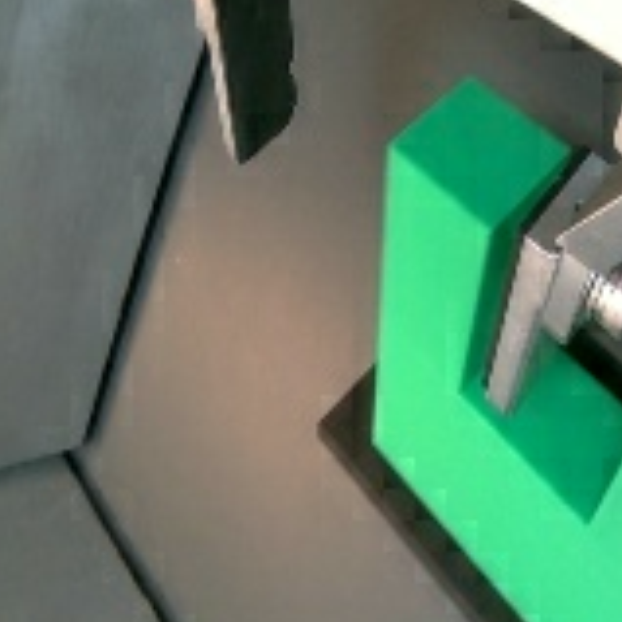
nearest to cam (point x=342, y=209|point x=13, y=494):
point x=342, y=209
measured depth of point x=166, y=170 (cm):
33
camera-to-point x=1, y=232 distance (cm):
33
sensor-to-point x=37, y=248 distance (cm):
33
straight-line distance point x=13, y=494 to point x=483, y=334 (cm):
32
